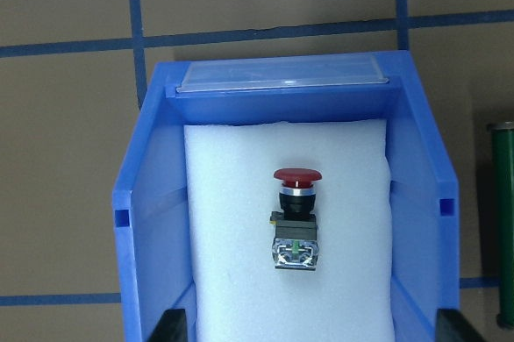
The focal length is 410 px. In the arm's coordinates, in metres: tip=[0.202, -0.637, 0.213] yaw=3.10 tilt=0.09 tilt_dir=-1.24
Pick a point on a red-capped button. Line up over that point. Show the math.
Red-capped button: pixel (295, 177)
Going straight down, the gripper lands at: (307, 239)
Offset right in the image ≈ -0.009 m
Offset up in the image ≈ 0.048 m
Image right, in the arm's axes = (cos(yaw), sin(yaw)) = (cos(3.10), sin(3.10)) = (-0.999, 0.042)
Image up, in the arm's axes = (-sin(yaw), cos(yaw)) = (-0.042, -0.999)
Move = offset right × image right + offset up × image up = -0.009 × (-0.999, 0.042) + 0.048 × (-0.042, -0.999) = (0.007, -0.048) m
New position = tip + move = (0.202, -0.637) + (0.007, -0.048) = (0.209, -0.685) m
Length of the move = √(0.007² + (-0.048)²) = 0.049 m
Lined up before moving (within 0.02 m)? 0.049 ≥ 0.02, so no
